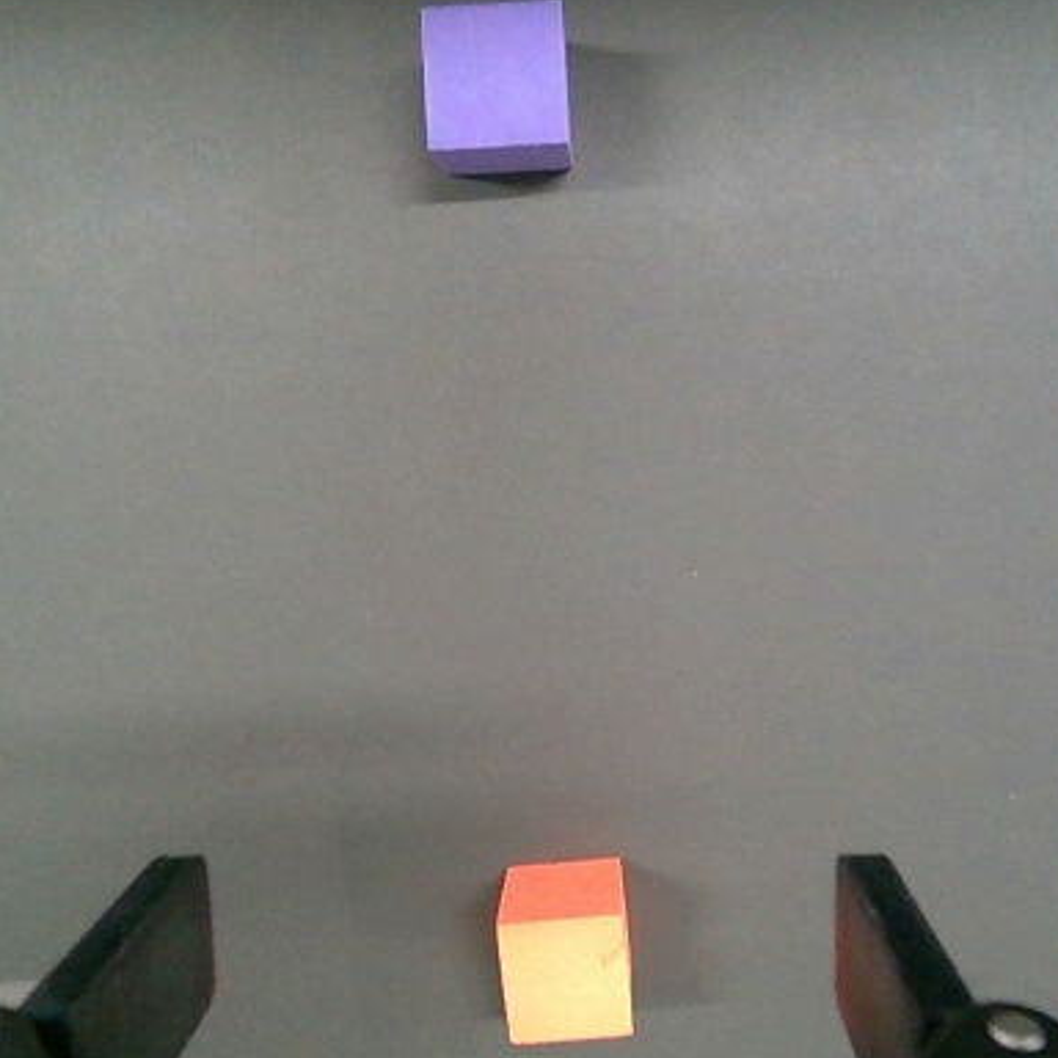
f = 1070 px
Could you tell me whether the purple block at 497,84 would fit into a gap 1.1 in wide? no
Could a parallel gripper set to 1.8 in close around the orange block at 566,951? no
